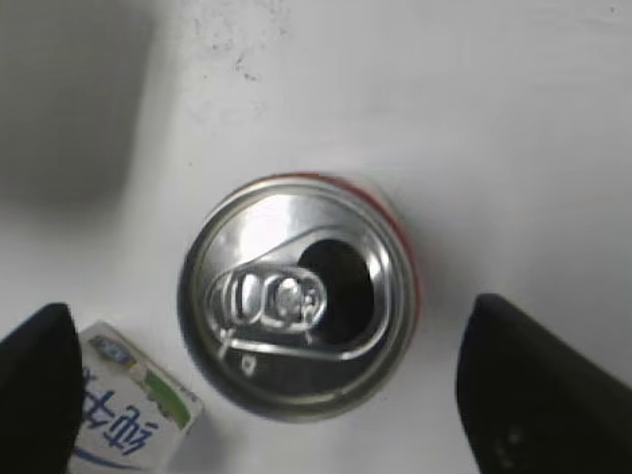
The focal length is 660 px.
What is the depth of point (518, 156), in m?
0.267
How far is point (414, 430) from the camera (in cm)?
27.9
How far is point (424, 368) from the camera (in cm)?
27.7
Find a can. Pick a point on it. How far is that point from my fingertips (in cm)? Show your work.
Where the fingertips would meet: pixel (272, 355), depth: about 12.1 cm
Can: pixel (297, 294), depth: about 14.1 cm
Forward = object depth - fingertip depth = 14.1 - 12.1 = 2.0 cm
Right of the fingertips: about 0.5 cm
Down from the fingertips: about -0.9 cm
Distance = sqrt(forward^2 + right^2 + down^2) = sqrt(2.0^2 + 0.5^2 + (-0.9)^2) = 2.2 cm
